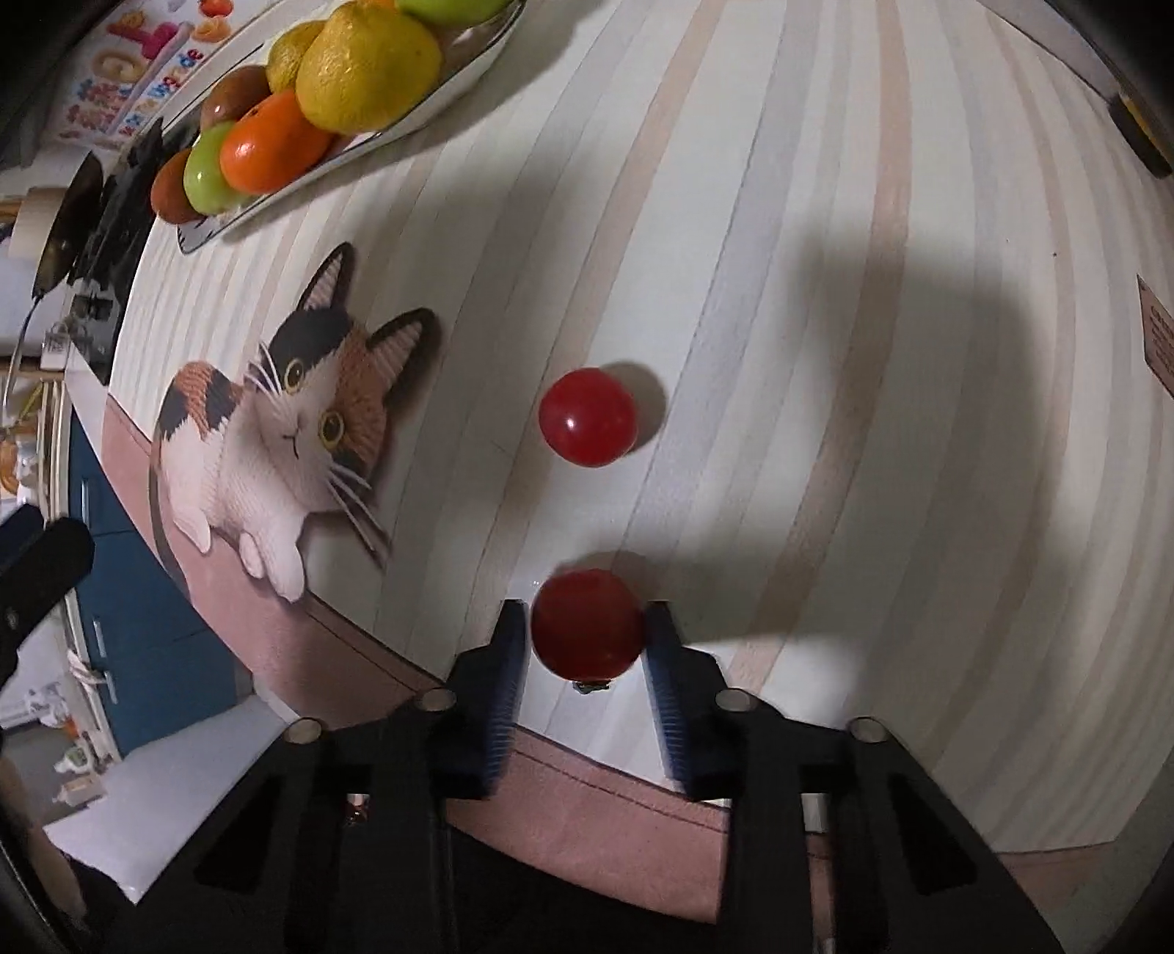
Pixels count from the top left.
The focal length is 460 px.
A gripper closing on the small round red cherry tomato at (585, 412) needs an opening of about 0.024 m.
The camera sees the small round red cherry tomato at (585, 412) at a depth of 0.112 m.
